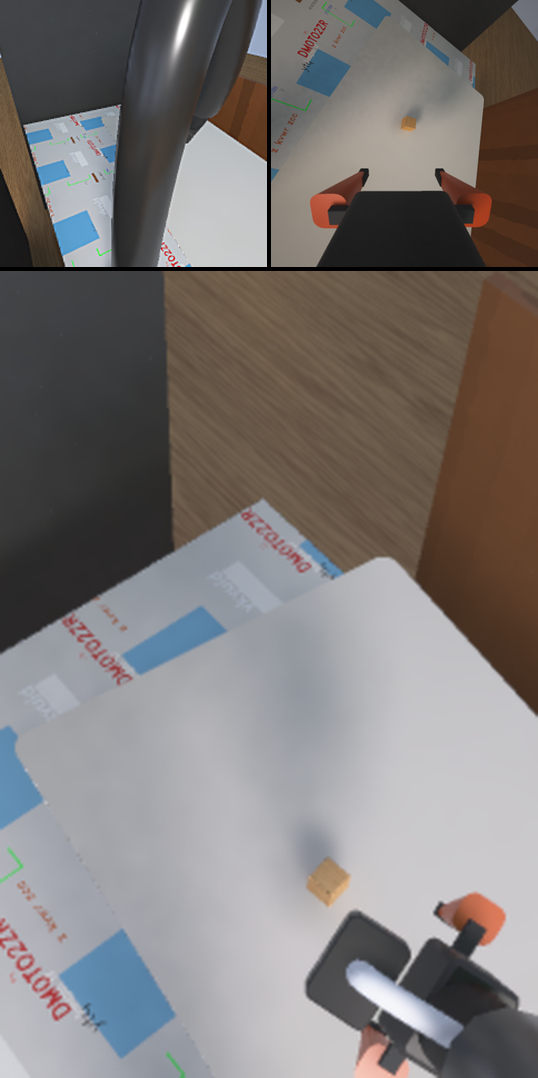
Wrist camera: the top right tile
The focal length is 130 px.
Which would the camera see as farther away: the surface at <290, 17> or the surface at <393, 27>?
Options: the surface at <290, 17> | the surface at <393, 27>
the surface at <393, 27>
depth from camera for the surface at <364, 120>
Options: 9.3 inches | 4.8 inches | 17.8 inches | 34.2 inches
9.3 inches
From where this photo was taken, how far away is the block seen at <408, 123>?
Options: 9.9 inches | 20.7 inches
9.9 inches
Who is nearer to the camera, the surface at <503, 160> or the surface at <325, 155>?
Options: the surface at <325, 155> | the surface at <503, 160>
the surface at <325, 155>
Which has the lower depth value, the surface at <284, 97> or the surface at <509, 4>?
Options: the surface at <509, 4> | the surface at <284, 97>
the surface at <284, 97>
